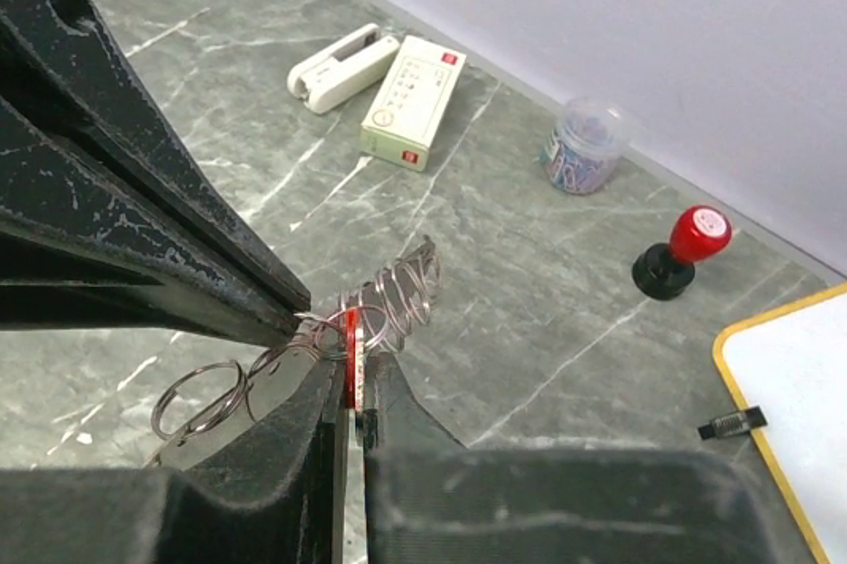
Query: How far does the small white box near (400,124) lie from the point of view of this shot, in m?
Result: 0.483 m.
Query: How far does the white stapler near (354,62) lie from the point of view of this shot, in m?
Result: 0.521 m.
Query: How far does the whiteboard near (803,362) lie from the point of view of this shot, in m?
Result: 0.401 m.
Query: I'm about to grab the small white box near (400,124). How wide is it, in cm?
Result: 5.5 cm.
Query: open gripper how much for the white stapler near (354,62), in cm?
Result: 4.5 cm.
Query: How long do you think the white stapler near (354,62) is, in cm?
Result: 10.1 cm.
